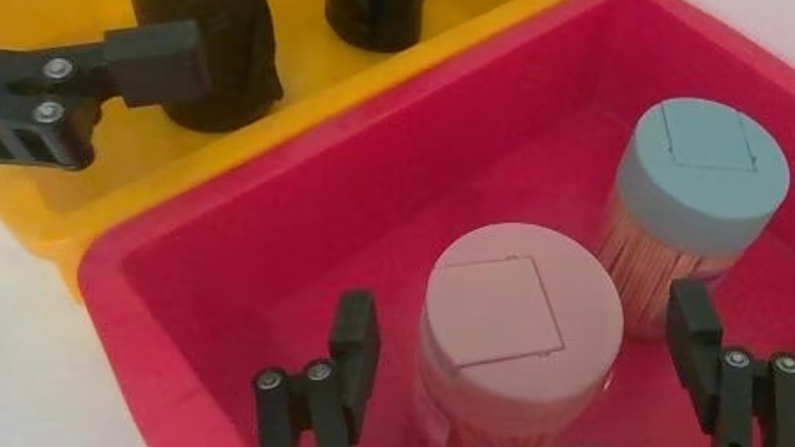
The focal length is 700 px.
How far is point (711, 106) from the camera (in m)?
0.222
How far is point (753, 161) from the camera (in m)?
0.209
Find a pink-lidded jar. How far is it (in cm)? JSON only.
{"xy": [522, 313], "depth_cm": 16.3}
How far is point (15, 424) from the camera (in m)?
0.210
